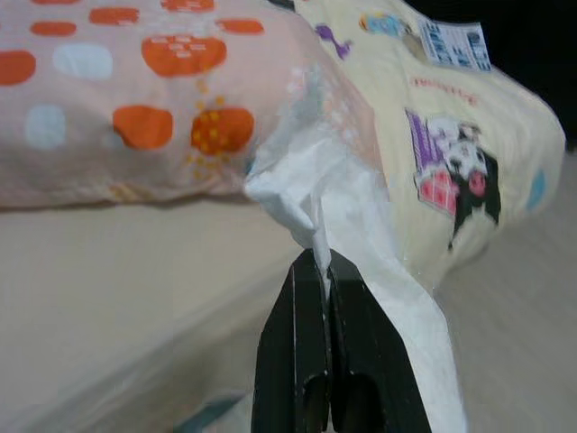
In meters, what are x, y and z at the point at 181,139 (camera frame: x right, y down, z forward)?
(-0.114, -0.078, 0.389)

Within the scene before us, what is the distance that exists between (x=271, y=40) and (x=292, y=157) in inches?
13.93

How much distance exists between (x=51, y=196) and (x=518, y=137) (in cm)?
76.2

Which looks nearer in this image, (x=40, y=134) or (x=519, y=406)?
(x=40, y=134)

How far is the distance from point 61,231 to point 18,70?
168 mm

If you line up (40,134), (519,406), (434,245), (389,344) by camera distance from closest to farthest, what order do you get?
1. (389,344)
2. (40,134)
3. (434,245)
4. (519,406)

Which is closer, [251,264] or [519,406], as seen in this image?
[251,264]

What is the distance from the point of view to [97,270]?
1.243 feet

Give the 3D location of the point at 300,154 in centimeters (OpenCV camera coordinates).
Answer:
(0.5, -2.3, 14.3)

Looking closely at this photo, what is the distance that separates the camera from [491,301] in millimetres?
988

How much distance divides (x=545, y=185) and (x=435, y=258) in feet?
1.334

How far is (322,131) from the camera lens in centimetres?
15.9

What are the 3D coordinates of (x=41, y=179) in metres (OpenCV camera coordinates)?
(-0.257, -0.035, 0.379)

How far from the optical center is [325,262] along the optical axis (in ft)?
0.325

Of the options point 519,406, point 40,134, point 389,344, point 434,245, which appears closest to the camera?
point 389,344

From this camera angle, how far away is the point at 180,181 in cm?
41.3

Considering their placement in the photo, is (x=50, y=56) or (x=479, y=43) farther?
(x=479, y=43)

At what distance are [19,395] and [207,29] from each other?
41.2cm

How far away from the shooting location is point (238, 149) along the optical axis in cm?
40.7

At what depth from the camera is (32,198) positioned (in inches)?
15.38

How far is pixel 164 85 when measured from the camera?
1.267 feet

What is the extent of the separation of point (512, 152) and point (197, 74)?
577 mm

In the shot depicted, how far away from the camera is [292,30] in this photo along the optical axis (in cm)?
47.0
